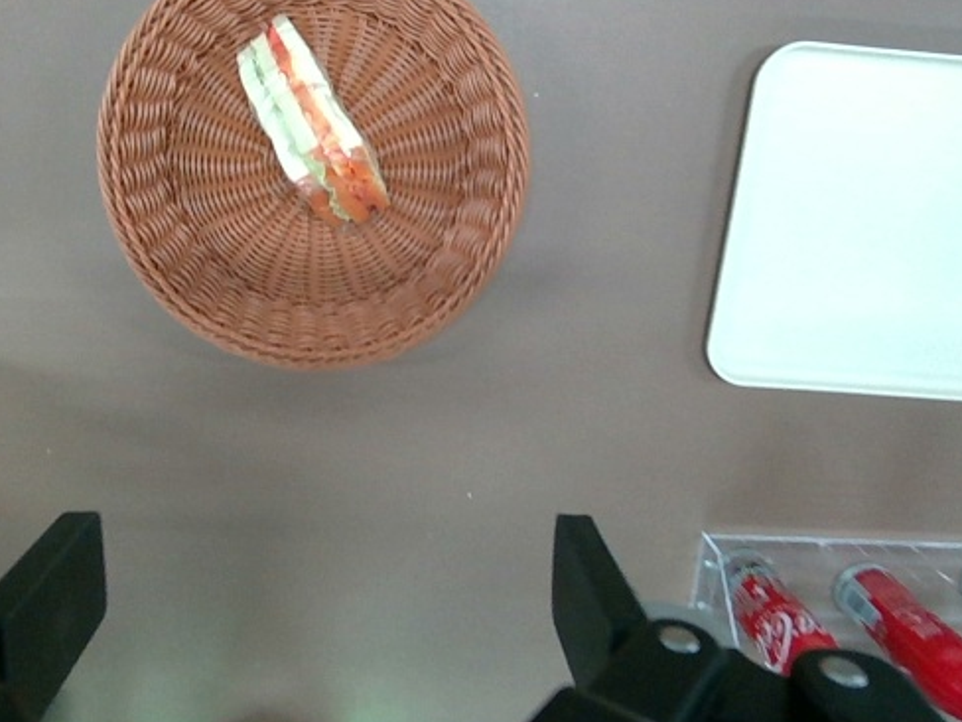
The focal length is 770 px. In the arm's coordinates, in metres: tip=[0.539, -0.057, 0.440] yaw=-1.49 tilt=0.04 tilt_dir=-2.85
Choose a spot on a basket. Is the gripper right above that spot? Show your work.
Basket: pixel (182, 239)
Going straight down, the gripper lands at: (368, 239)
Error right in the image ≈ -0.135 m
Error up in the image ≈ 0.004 m
Image right, in the arm's axes = (cos(yaw), sin(yaw)) = (cos(-1.49), sin(-1.49)) = (0.081, -0.997)
Image up, in the arm's axes = (-sin(yaw), cos(yaw)) = (0.997, 0.081)
Move = error right × image right + error up × image up = -0.135 × (0.081, -0.997) + 0.004 × (0.997, 0.081) = (-0.007, 0.135) m
New position = tip + move = (0.539, -0.057) + (-0.007, 0.135) = (0.532, 0.078) m
Length of the move = √((-0.007)² + 0.135²) = 0.135 m
Lined up (within 0.02 m)? 0.135 ≥ 0.02, so no
